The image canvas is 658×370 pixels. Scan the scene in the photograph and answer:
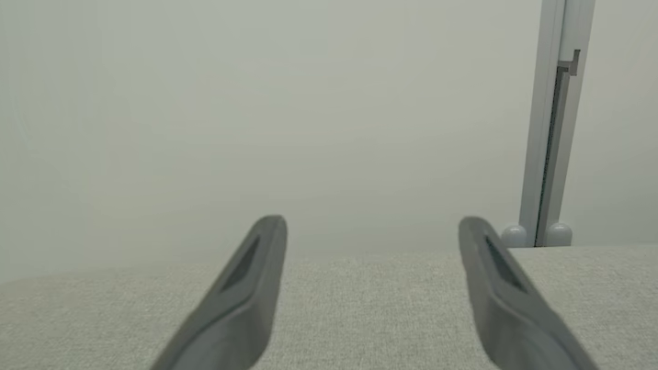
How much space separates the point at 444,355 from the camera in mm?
271

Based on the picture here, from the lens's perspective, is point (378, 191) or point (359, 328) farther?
point (378, 191)

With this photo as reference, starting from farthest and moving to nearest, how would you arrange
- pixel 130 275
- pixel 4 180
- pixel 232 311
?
pixel 4 180
pixel 130 275
pixel 232 311

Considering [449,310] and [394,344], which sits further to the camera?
[449,310]

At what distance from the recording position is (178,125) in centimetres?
69.1

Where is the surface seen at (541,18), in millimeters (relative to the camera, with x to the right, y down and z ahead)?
(285, -224, 573)

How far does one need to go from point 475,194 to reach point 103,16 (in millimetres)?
582

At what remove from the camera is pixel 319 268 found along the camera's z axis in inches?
15.85

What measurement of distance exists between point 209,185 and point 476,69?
437mm

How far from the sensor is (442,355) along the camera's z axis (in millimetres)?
271

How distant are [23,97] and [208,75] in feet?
0.921

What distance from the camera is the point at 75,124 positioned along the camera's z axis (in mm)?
710

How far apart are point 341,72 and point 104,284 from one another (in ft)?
1.277

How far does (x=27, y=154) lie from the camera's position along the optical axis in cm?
74.0

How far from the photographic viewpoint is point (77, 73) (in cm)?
67.9

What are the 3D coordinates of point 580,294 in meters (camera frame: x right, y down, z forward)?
(0.189, 0.082, 0.314)

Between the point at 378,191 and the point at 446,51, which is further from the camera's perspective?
the point at 378,191

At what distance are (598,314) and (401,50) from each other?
43.4cm

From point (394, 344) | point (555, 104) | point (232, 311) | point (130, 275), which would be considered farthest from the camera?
point (555, 104)

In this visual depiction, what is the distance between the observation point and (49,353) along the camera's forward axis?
330mm

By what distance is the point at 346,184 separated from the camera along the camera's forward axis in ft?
2.277

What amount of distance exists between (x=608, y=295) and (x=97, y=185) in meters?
0.719

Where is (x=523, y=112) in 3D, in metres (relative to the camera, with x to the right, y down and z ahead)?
(0.282, -0.107, 0.623)
